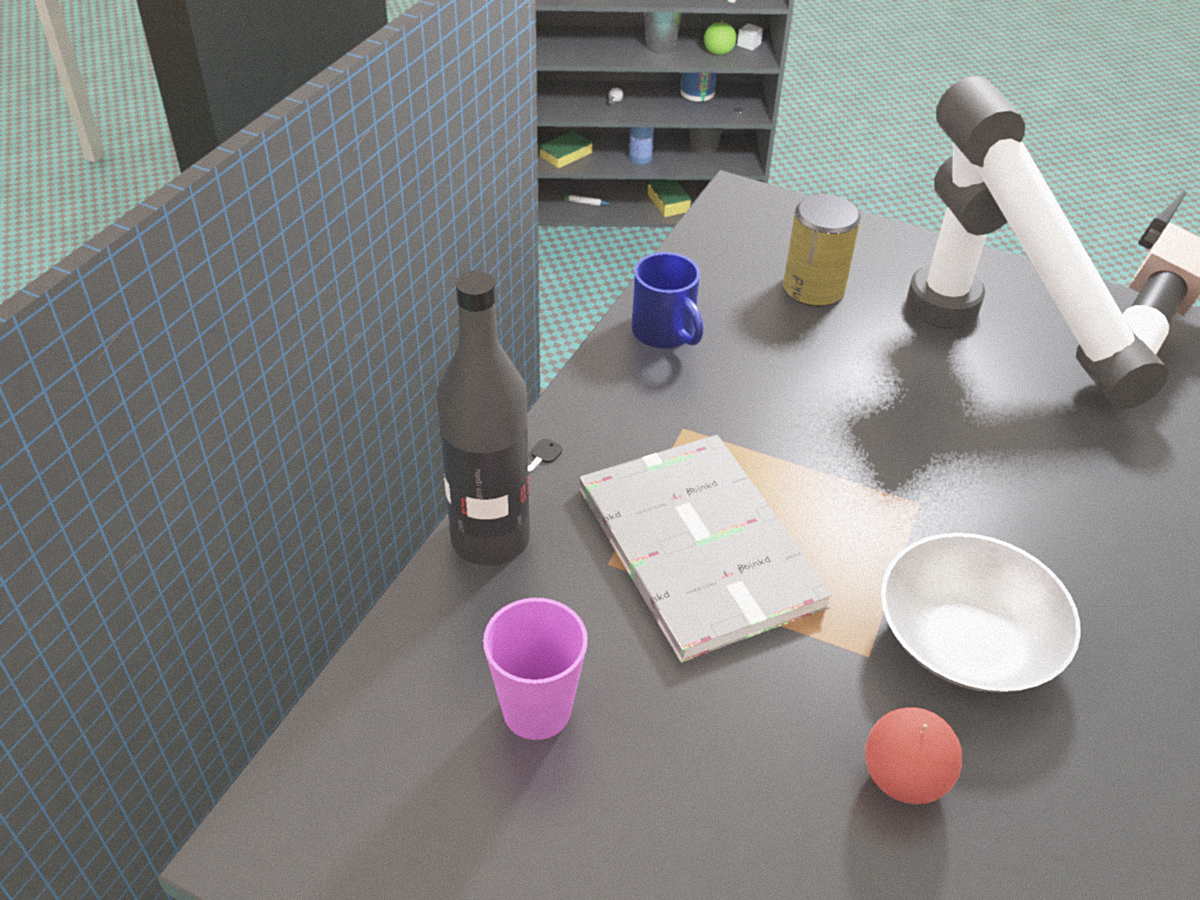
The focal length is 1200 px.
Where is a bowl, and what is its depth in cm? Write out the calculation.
Position in the image: (980, 612)
Endpoints: (888, 567), (1071, 659)
Span in pixels = √((1071 − 888)² + (659 − 567)²) = 205 px
Physical span ≈ 17.0 cm
Distance from the camera = focal length × physical span / span in pixels = 1200 × 17.0 / 205 = 99.5 cm
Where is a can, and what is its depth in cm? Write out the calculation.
Position in the image: (821, 249)
Endpoints: (809, 305), (831, 195)
Span in pixels = √((831 − 809)² + (305 − 195)²) = 112 px
Physical span ≈ 12.6 cm
Distance from the camera = focal length × physical span / span in pixels = 1200 × 12.6 / 112 = 135.0 cm
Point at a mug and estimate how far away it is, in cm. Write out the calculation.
Position in the image: (664, 308)
Endpoints: (667, 253), (667, 348)
Span in pixels = 348 − 253 = 95 px
Physical span ≈ 10.7 cm
Distance from the camera = focal length × physical span / span in pixels = 1200 × 10.7 / 95 = 135.2 cm
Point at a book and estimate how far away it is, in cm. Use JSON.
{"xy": [703, 546], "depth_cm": 112.0}
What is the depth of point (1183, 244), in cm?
133.5
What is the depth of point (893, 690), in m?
1.04
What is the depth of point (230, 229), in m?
1.17
